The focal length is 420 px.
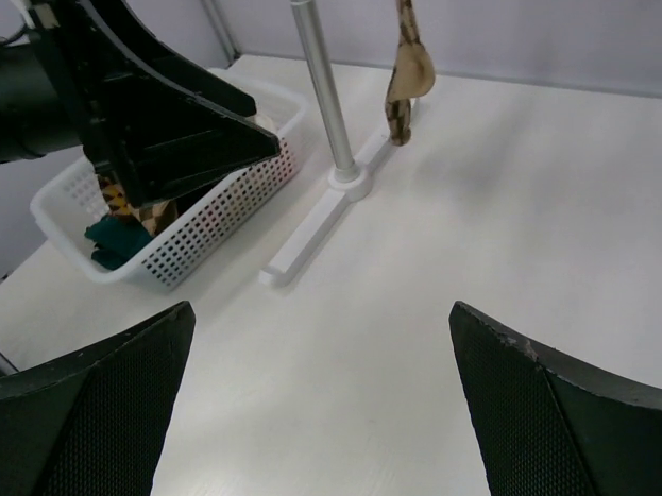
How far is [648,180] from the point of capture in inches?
18.50

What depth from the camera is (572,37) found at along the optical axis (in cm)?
56.7

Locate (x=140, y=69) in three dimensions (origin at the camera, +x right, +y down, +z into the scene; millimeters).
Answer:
(-87, -82, 189)

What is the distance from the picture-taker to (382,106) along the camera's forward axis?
675 millimetres

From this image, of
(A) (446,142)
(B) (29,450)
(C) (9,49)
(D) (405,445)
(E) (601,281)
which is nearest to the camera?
(B) (29,450)

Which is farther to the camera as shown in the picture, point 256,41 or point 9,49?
point 256,41

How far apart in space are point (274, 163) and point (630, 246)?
42.0 cm

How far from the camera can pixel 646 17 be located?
509 mm

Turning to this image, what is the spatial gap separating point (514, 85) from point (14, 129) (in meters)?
0.630

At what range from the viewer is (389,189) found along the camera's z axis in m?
0.560

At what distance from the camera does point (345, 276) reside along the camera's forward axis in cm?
49.3

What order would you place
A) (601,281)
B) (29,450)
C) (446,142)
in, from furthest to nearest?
(446,142), (601,281), (29,450)

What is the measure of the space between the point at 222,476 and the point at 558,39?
2.251ft

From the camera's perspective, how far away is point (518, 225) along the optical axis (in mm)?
476

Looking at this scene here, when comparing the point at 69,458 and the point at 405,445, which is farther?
the point at 405,445

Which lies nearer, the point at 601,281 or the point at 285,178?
the point at 601,281

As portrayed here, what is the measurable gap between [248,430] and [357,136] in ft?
1.451

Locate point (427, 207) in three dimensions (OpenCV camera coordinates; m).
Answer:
(0.122, -0.051, 0.525)

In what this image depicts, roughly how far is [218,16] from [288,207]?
56.3cm

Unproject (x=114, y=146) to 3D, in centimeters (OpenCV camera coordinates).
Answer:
(-10.4, -4.9, 19.8)

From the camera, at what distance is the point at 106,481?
9.1 centimetres

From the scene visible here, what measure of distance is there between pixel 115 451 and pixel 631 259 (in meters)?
0.482

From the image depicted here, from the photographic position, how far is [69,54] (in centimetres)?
17.5
